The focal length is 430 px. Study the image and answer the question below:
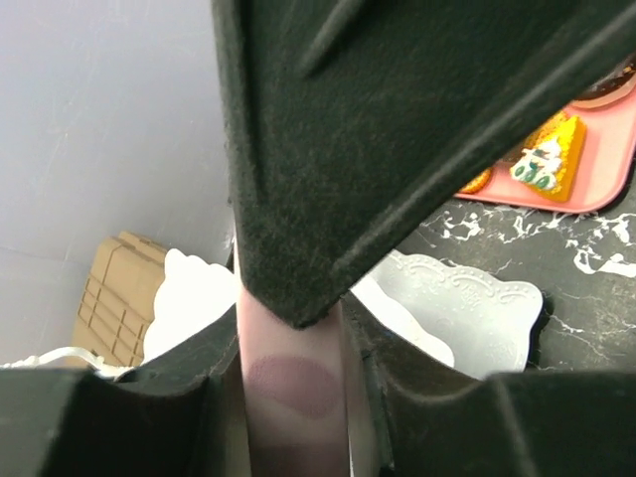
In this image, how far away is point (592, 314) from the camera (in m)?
0.366

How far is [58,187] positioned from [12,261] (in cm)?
11.4

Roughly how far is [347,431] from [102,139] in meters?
0.604

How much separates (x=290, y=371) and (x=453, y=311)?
393mm

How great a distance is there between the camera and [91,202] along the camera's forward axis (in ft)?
1.943

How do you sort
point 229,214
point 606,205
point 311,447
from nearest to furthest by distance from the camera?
point 311,447 → point 606,205 → point 229,214

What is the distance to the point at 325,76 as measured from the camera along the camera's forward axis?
2.09 inches

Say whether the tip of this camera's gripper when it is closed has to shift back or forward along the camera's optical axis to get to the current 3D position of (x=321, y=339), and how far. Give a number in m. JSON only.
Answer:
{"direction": "back", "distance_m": 0.071}

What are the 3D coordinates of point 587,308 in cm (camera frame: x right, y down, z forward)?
(23.1, 6.0, 36.9)

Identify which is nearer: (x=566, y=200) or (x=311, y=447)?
(x=311, y=447)

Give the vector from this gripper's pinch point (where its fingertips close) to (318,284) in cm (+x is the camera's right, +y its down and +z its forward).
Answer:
(0.6, -1.2, -8.6)

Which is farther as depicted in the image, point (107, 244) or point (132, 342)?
point (107, 244)

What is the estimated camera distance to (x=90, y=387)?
0.127 ft

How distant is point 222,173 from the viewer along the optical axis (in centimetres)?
70.5

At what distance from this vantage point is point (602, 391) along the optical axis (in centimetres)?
3.3

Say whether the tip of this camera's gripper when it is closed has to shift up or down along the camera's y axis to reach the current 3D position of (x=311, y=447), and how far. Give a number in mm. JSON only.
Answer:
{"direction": "down", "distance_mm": 24}

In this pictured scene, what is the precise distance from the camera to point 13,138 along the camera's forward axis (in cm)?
51.9

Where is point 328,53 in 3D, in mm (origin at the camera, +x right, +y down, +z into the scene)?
(1, -22, 52)

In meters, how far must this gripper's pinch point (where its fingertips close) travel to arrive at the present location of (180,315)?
0.197

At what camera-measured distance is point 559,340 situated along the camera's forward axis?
0.378 m

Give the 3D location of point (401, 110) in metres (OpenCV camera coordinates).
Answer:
(0.010, -0.016, 0.053)

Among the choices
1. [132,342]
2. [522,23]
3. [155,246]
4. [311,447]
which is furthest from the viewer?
[155,246]

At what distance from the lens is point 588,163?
39.0cm

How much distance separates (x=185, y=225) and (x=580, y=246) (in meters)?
0.542

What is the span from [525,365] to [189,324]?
0.282 metres

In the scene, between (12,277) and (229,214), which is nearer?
(12,277)
